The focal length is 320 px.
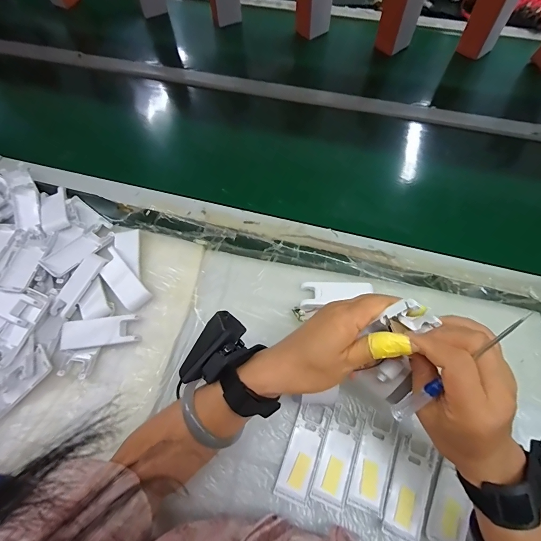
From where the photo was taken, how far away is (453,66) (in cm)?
74.3

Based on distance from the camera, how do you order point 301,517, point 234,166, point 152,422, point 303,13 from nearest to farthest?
point 152,422 < point 301,517 < point 303,13 < point 234,166

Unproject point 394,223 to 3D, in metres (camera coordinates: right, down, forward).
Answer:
(0.457, -0.174, 1.176)

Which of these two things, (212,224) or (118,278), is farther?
(212,224)

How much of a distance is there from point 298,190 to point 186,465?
112.9 centimetres

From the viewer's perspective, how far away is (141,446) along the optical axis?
12.63 inches

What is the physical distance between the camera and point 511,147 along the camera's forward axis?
82.9 centimetres

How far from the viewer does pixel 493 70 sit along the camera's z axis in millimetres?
733

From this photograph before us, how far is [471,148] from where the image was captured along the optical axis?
90.6 centimetres

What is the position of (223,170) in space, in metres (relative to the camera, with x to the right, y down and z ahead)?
(-0.194, -0.415, 1.319)

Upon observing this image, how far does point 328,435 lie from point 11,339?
0.431 metres

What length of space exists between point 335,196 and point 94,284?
102.7cm

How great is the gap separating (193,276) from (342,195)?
945 millimetres

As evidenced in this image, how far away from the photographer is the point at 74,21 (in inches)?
36.70

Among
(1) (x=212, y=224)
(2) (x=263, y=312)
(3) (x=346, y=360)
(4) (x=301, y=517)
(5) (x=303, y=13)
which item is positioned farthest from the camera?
(5) (x=303, y=13)

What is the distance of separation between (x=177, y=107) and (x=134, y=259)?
786mm

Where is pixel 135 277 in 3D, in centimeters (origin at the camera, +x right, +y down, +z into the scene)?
(-20.2, 1.0, 47.6)

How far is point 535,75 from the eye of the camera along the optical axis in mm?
727

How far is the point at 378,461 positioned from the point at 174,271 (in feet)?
1.209

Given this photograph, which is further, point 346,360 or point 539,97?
point 539,97

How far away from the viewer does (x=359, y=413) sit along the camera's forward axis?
39.2cm

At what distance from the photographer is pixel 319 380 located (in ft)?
0.834

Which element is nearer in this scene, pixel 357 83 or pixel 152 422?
pixel 152 422
